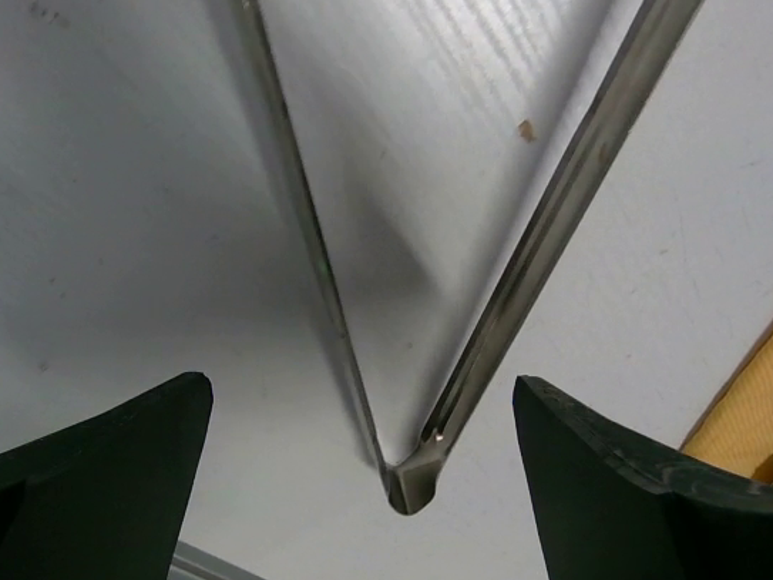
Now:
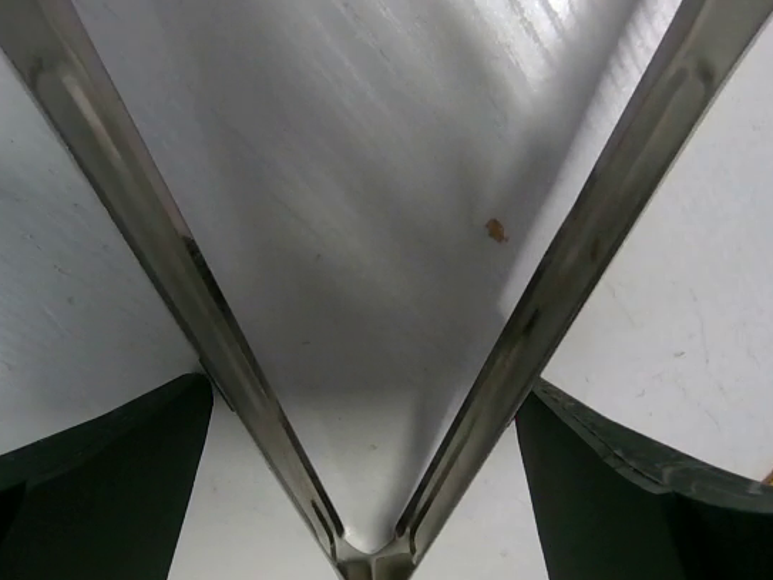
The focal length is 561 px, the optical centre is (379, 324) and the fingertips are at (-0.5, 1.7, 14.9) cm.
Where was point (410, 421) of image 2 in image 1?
[444, 316]
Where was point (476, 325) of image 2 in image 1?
[505, 221]
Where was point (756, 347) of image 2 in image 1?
[723, 245]
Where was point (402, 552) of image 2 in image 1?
[428, 461]
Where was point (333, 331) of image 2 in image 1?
[390, 228]
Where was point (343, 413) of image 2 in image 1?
[390, 310]
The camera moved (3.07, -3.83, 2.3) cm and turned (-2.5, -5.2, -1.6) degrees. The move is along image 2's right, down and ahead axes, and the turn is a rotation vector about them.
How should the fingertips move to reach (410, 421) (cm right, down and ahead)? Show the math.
In image 1: (444, 316)
Lens distortion: small
Corrected for the turn = (444, 316) rotated by (2.5, 5.2, 1.6) degrees = (497, 294)
Parallax in y = 294 - 421 = -127 px
Pixels from centre = 294 - 324 = -30 px
Depth = (focal length * move down - pixels from centre * move ahead) / parallax = (561 * (-3.83) - (-30) * 2.3) / (-127) = (-2148.63 - (-69)) / (-127) = -2079.63 / (-127) = 16.4 cm
Right of the camera = (x - centre x) * depth / focal length = (410 - 379) * 16.4 / 561 = 0.9 cm
Down from the camera = (y - centre y) * depth / focal length = (421 - 324) * 16.4 / 561 = 2.8 cm
From the fingertips = (right, down, depth) - fingertips = (0.9, 2.8, 16.4) - (-0.5, 1.7, 14.9) = (1.4, 1.1, 1.5) cm
Would the fingertips close on that exact spot? no
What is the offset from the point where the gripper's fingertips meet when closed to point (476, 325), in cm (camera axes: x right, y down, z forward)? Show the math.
In image 1: (505, 221)
Lens distortion: small
Corrected for the turn = (505, 221) rotated by (2.5, 5.2, 1.6) degrees = (564, 197)
Parallax in y = 197 - 325 = -128 px
Pixels from centre = 197 - 324 = -127 px
Depth = (focal length * move down - pixels from centre * move ahead) / parallax = (561 * (-3.83) - (-127) * 2.3) / (-128) = (-2148.63 - (-292.1)) / (-128) = -1856.53 / (-128) = 14.5 cm
Right of the camera = (x - centre x) * depth / focal length = (476 - 379) * 14.5 / 561 = 2.5 cm
Down from the camera = (y - centre y) * depth / focal length = (325 - 324) * 14.5 / 561 = 0.0 cm
From the fingertips = (right, down, depth) - fingertips = (2.5, 0.0, 14.5) - (-0.5, 1.7, 14.9) = (3.0, -1.7, -0.4) cm
Would the fingertips close on that exact spot? maybe
